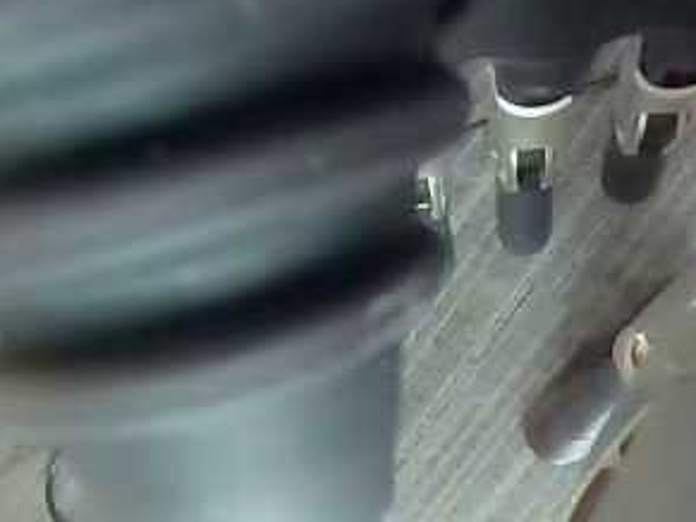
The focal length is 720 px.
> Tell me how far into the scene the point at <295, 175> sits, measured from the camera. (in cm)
5.1 cm
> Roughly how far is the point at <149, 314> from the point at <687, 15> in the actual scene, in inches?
3.4 in
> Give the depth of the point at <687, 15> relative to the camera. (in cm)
10.1 cm
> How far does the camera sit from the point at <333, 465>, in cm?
6.0 cm
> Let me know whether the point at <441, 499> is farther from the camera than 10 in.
Yes
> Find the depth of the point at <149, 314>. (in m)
0.051 m
